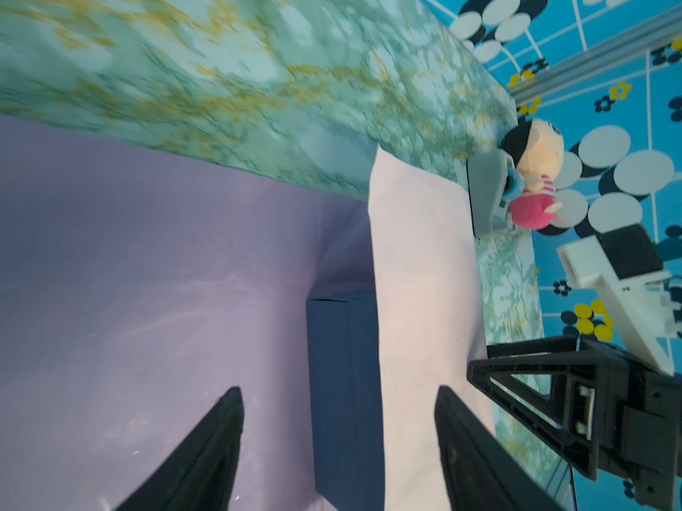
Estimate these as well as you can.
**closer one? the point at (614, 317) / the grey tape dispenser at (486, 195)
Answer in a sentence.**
The closer one is the point at (614, 317).

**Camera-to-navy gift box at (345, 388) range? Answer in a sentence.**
It's 18.7 centimetres away.

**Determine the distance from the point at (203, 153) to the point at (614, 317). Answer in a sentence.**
The distance is about 29.0 centimetres.

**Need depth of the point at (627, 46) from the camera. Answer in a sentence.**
The camera is 52.2 centimetres from the point at (627, 46).

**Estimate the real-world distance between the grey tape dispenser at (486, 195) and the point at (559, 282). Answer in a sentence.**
I get 36.9 centimetres.

